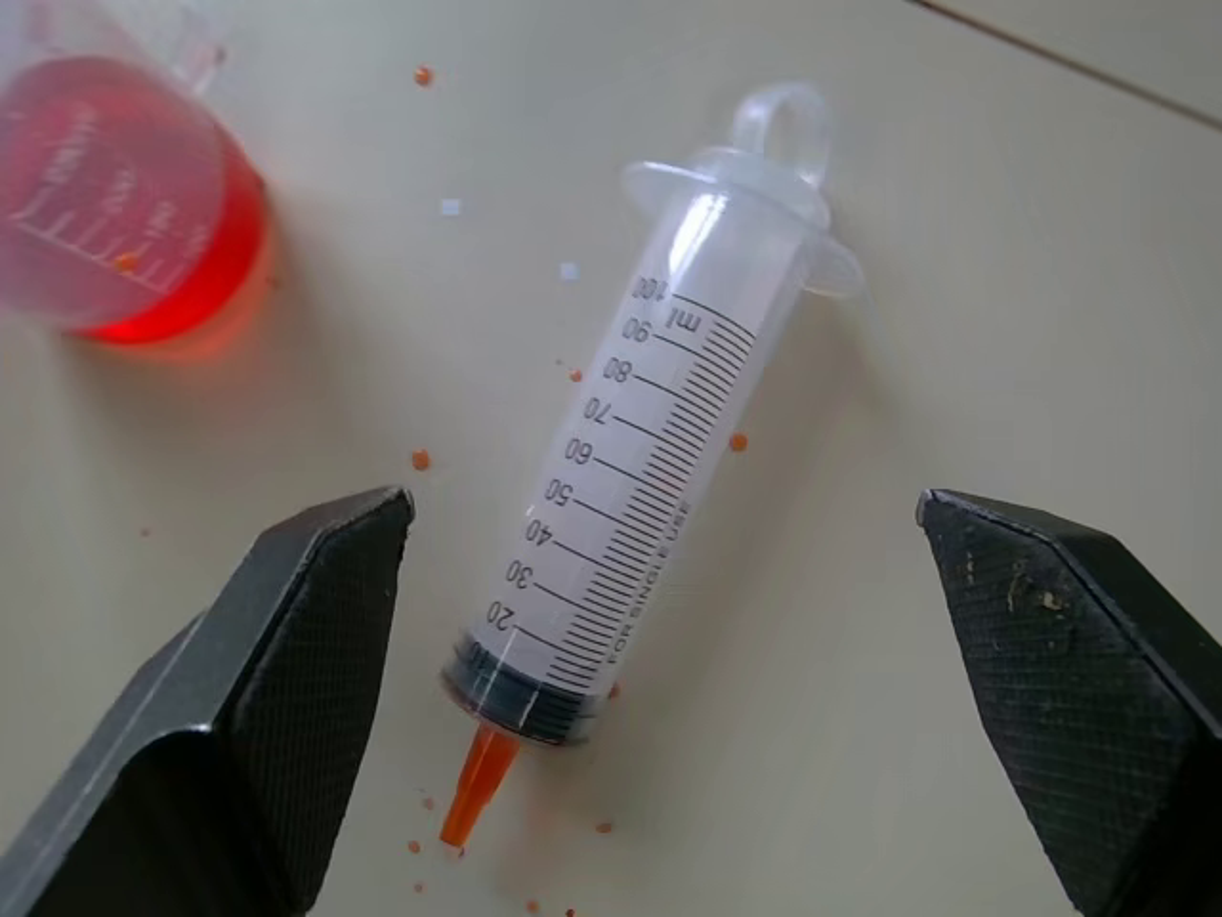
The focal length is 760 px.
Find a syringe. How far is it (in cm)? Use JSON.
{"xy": [739, 239], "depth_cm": 17.0}
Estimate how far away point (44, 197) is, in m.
0.136
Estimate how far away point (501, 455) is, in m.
0.192
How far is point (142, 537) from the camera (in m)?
0.194
